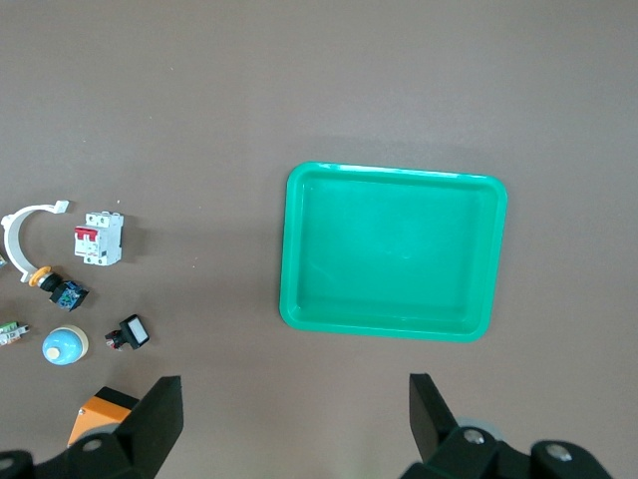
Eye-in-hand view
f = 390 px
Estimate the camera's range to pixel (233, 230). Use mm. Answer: Around 622 millimetres
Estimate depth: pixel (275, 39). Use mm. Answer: Around 574 millimetres
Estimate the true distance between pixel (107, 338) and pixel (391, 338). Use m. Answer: Around 0.473 metres
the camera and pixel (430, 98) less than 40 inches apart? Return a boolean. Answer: True
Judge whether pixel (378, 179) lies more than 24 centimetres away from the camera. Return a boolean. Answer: True
